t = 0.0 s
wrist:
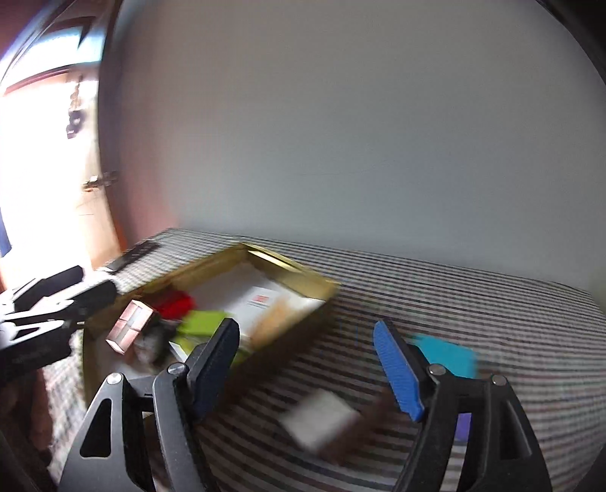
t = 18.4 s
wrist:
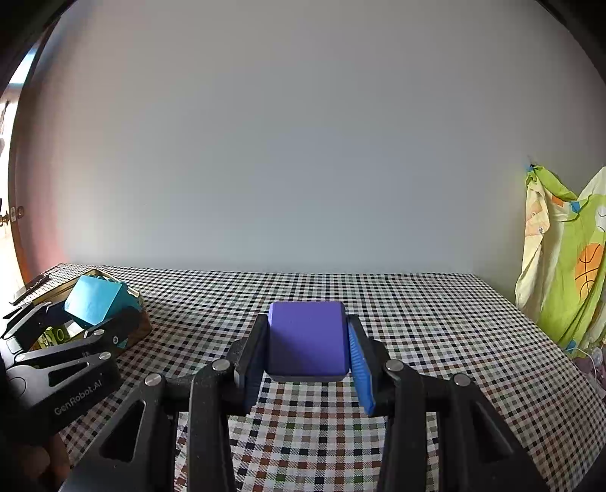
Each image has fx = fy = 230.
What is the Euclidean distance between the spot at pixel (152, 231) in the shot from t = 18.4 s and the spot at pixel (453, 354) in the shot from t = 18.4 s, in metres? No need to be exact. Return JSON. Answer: {"result_m": 0.53}
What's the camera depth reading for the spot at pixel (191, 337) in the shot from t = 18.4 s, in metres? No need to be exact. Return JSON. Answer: {"result_m": 0.23}
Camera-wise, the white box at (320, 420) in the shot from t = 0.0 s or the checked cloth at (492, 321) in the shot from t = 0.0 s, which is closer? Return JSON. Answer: {"result": "white box"}
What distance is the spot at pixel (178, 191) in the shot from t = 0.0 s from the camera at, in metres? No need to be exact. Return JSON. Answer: {"result_m": 0.55}
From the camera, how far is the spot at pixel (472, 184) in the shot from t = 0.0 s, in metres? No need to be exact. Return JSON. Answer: {"result_m": 0.28}
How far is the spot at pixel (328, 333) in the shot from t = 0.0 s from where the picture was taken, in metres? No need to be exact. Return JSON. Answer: {"result_m": 0.24}
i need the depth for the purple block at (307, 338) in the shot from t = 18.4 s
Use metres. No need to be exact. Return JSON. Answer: {"result_m": 0.10}
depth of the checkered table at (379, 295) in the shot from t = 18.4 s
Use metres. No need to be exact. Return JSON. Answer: {"result_m": 0.33}
